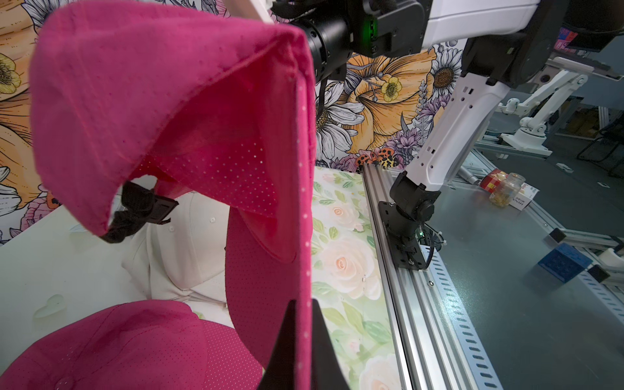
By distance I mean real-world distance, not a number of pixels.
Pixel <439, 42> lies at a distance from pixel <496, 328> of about 18.0 in.
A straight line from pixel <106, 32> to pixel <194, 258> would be 12.5 in long.
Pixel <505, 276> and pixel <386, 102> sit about 20.1 in from each other.
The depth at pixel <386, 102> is 26.7 in.
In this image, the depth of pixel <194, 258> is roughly 13.4 in.
